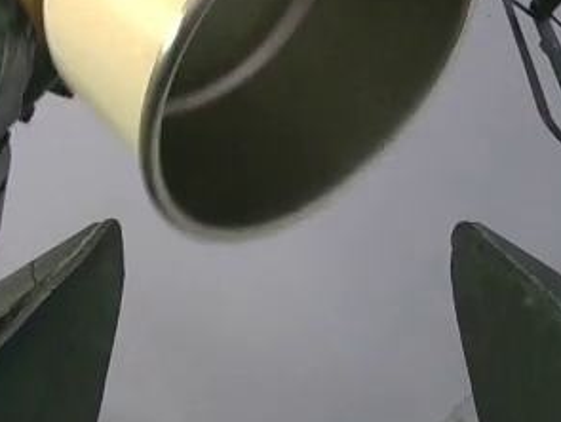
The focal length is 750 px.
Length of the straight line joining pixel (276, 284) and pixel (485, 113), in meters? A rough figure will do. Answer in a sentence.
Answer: The 3D distance between pixel (276, 284) and pixel (485, 113) comes to 0.24 m.
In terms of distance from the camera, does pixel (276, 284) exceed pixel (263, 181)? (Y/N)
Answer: Y.
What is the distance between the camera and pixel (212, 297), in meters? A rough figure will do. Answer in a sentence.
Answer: The estimated depth of pixel (212, 297) from the camera is 0.69 m.
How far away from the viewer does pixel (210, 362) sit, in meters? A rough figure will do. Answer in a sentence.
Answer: Measured from the camera, pixel (210, 362) is 0.73 m away.
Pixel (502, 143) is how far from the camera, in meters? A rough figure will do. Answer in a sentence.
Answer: The distance between the lens and pixel (502, 143) is 0.62 m.
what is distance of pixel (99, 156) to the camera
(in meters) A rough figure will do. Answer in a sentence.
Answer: The depth of pixel (99, 156) is 0.62 m.
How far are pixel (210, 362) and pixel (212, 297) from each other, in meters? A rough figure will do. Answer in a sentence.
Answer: The distance of pixel (210, 362) from pixel (212, 297) is about 0.07 m.
